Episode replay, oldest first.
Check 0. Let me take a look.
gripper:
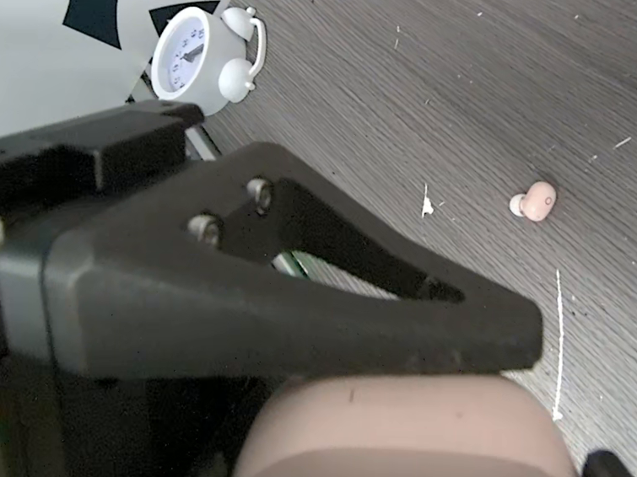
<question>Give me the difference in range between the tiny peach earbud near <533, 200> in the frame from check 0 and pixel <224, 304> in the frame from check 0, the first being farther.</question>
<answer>21.3 centimeters</answer>
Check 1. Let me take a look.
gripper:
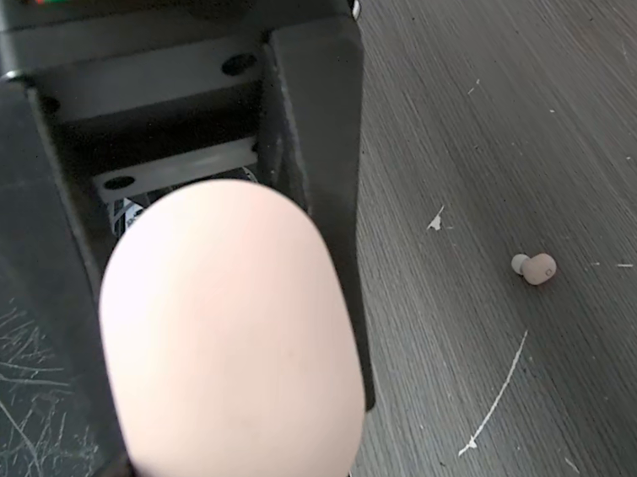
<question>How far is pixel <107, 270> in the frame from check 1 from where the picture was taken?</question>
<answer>10.8 centimeters</answer>
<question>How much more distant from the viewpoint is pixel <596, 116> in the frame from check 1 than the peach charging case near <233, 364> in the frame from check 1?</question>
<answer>29.6 centimeters</answer>
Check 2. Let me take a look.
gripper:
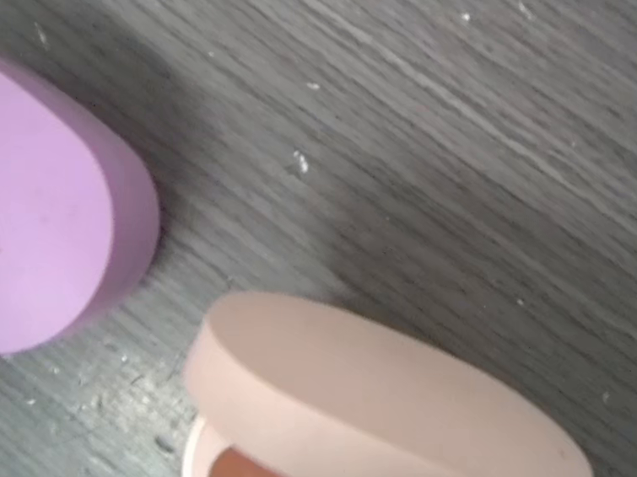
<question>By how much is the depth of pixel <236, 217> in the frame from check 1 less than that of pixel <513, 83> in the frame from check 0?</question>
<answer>23.1 centimeters</answer>
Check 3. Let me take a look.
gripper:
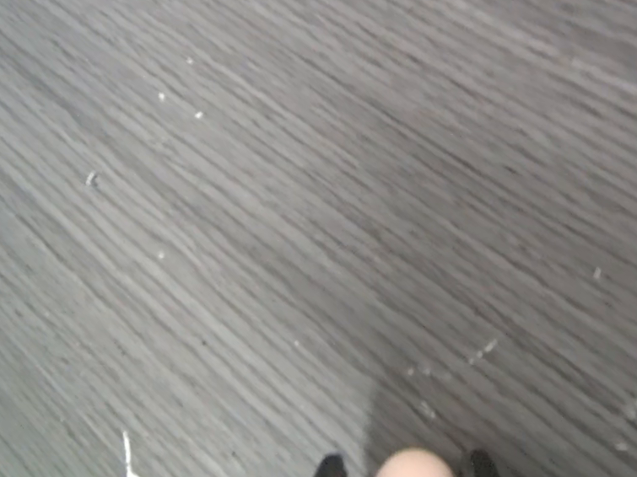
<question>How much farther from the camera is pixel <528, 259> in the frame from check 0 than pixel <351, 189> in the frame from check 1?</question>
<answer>19.2 centimeters</answer>
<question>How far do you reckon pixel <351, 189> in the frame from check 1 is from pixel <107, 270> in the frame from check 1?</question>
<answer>4.9 centimeters</answer>
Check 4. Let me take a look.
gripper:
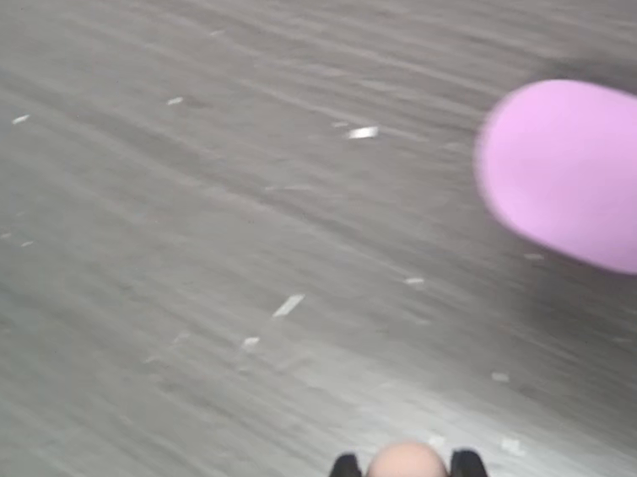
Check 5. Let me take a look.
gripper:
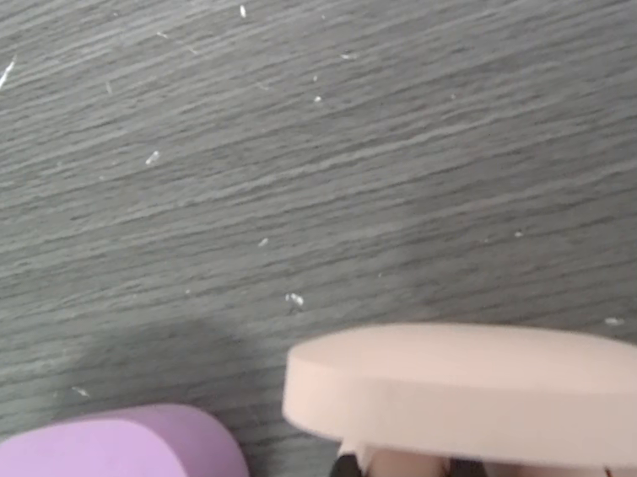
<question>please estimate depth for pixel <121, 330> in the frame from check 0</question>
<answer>9.3 centimeters</answer>
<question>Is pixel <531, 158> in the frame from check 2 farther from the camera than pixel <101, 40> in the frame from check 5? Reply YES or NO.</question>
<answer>NO</answer>
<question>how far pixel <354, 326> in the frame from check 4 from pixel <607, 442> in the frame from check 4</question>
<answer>7.8 centimeters</answer>
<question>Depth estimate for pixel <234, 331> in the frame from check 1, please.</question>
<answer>10.3 centimeters</answer>
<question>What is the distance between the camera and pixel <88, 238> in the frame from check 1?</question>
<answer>11.3 centimeters</answer>
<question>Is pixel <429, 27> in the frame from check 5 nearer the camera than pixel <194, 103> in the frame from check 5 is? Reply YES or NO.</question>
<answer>YES</answer>
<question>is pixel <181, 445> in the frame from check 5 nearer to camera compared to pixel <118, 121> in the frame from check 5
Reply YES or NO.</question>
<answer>YES</answer>
